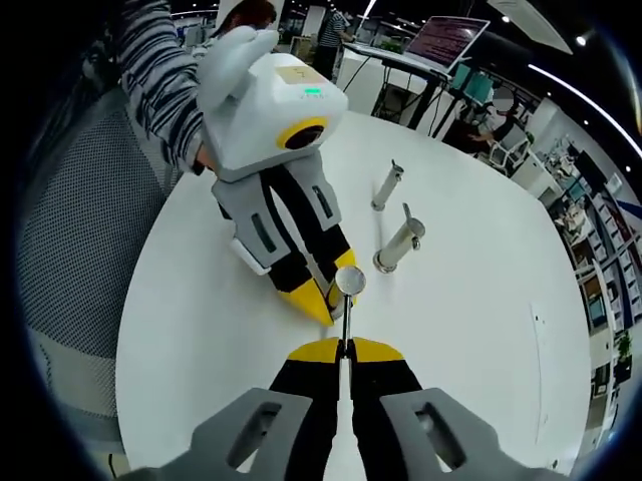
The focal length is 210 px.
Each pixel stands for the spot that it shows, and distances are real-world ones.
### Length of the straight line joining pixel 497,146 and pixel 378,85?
Approximately 58.9 inches.

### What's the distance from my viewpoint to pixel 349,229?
Approximately 9.1 inches.

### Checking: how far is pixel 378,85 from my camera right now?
Approximately 56.2 inches.

